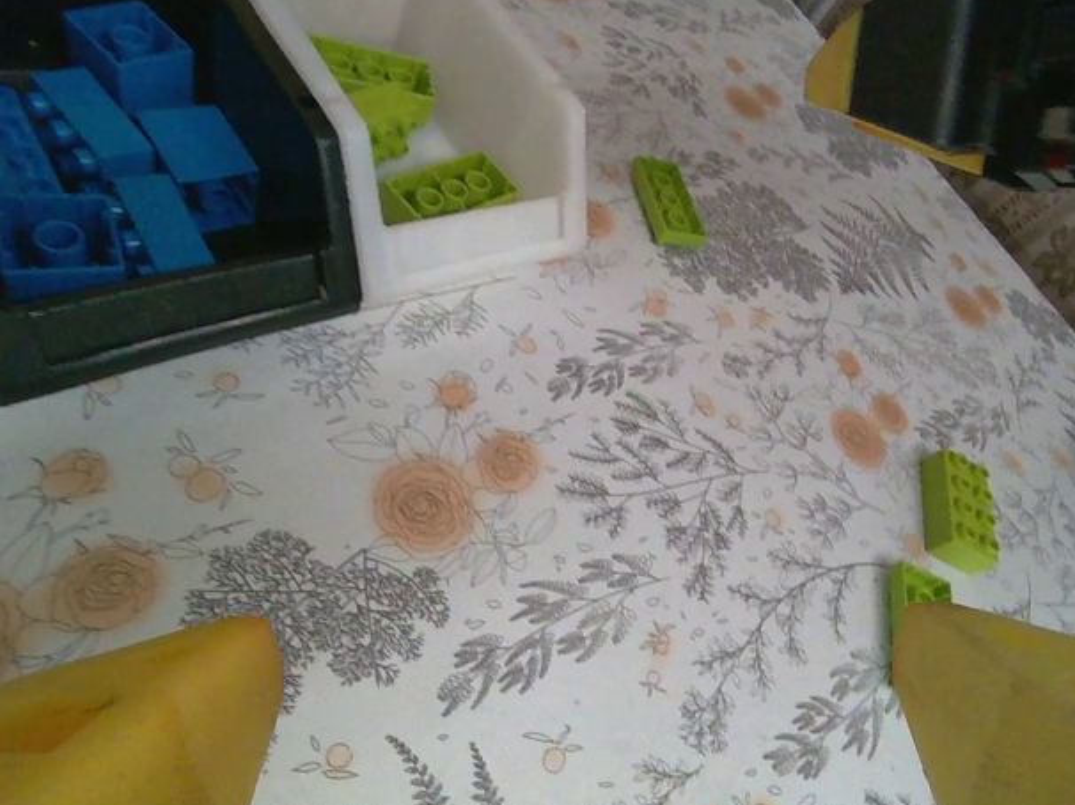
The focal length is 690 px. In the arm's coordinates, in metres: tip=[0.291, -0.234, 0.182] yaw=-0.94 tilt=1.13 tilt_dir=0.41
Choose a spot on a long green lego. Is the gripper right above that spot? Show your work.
Long green lego: pixel (669, 199)
Where the gripper would land: (369, 788)
Error right in the image ≈ 0.126 m
Error up in the image ≈ 0.322 m
Image right, in the arm's axes = (cos(yaw), sin(yaw)) = (cos(-0.94), sin(-0.94)) = (0.590, -0.808)
Image up, in the arm's axes = (-sin(yaw), cos(yaw)) = (0.808, 0.590)
Move = error right * image right + error up * image up = 0.126 * (0.590, -0.808) + 0.322 * (0.808, 0.590) = (0.335, 0.088) m
Target = tip + move = (0.291, -0.234) + (0.335, 0.088) = (0.626, -0.146) m
Distance to move = sqrt(0.335^2 + 0.088^2) = 0.346 m
Lined up (within 0.02 m)? 0.346 >= 0.02, so no
